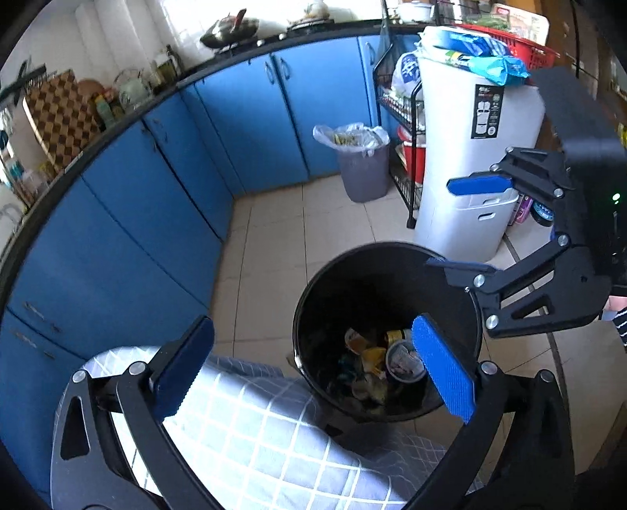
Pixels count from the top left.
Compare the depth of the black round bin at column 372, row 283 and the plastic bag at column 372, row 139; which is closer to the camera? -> the black round bin
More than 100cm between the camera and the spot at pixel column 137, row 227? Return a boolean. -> false
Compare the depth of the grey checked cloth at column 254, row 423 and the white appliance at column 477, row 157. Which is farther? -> the white appliance
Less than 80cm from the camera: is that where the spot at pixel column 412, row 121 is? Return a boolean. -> true
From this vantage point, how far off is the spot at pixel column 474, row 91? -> approx. 31.7cm
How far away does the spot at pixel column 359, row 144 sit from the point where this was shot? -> approx. 93.5cm
